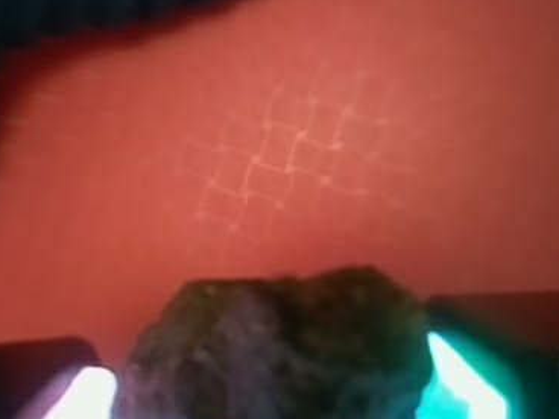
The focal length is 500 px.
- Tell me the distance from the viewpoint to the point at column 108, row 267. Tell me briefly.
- That's 115 millimeters.
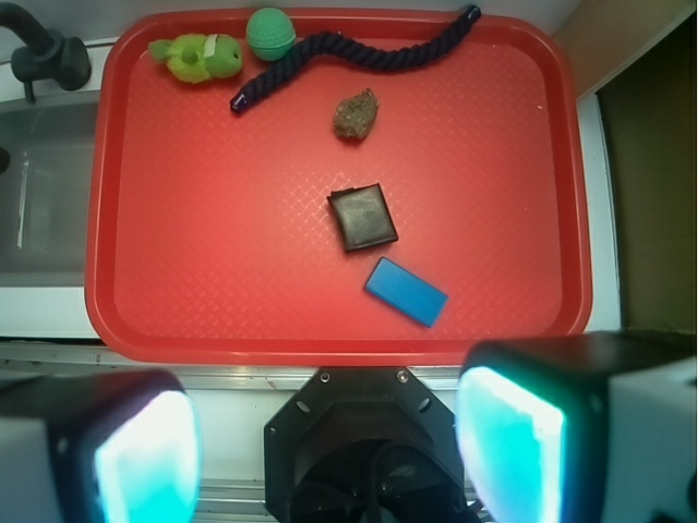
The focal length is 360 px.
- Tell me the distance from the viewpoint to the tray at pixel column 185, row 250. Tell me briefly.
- That's 290 millimeters.
